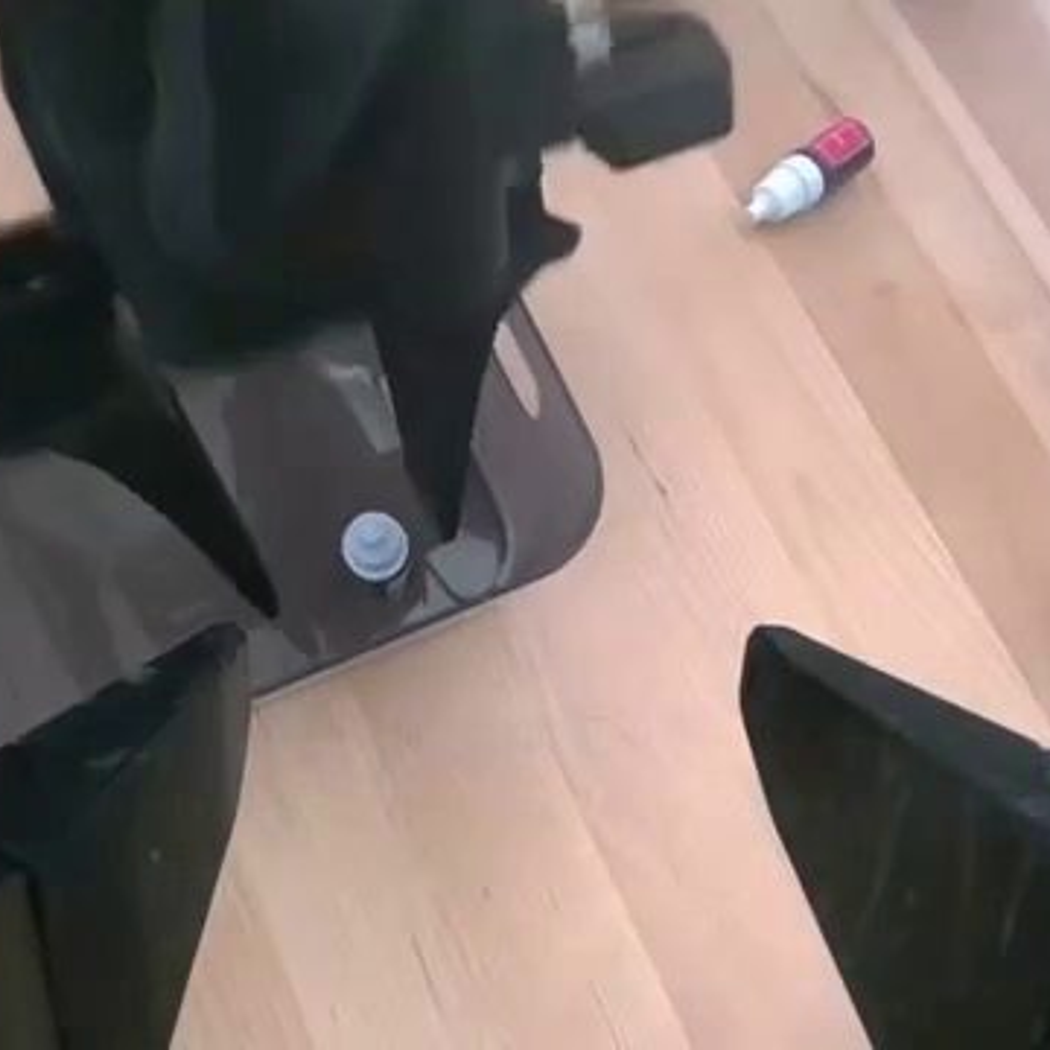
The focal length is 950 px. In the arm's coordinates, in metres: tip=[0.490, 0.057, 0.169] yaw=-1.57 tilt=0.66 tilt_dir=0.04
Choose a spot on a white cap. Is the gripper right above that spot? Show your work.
White cap: at (374, 546)
Going straight down, the gripper lands at: (477, 767)
Error right in the picture ~ -0.027 m
Error up in the picture ~ 0.055 m
Picture right, in the arm's axes = (cos(yaw), sin(yaw)) = (cos(-1.57), sin(-1.57)) = (0.001, -1.000)
Picture up, in the arm's axes = (-sin(yaw), cos(yaw)) = (1.000, 0.001)
Move = error right * picture right + error up * picture up = -0.027 * (0.001, -1.000) + 0.055 * (1.000, 0.001) = (0.055, 0.027) m
Target = tip + move = (0.490, 0.057) + (0.055, 0.027) = (0.545, 0.084) m
Length of the move = sqrt(0.055**2 + 0.027**2) = 0.061 m
Lined up (within 0.02 m)? 0.061 >= 0.02, so no
